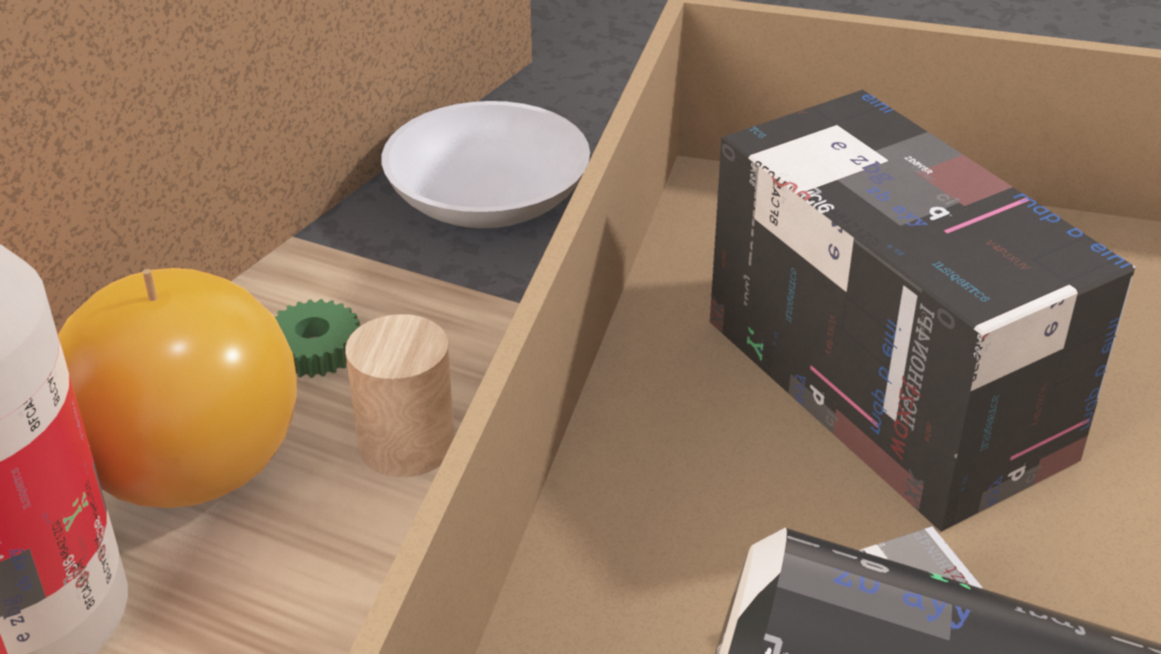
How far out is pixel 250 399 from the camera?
452mm

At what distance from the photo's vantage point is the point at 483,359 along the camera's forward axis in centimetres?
54.2

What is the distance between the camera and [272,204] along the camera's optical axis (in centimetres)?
58.6

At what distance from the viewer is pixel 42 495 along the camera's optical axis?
39.6 centimetres

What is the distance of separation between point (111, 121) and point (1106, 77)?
36.8cm

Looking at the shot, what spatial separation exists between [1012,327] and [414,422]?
0.188m

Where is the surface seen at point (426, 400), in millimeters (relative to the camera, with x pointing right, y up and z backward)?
(-49, -24, -478)

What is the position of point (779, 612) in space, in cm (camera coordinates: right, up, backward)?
(4.2, -6.0, -31.3)

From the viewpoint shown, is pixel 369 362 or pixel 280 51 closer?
pixel 369 362

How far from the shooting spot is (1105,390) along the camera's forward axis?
523 mm

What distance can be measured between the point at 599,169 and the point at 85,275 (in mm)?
180

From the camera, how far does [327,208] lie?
61.8 cm

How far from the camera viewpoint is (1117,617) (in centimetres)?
44.3

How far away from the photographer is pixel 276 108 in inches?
22.38

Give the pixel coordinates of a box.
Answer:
(913, 302)

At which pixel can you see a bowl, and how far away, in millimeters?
(486, 163), 642 millimeters

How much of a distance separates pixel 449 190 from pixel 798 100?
0.150 metres

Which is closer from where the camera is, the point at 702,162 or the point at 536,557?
the point at 536,557
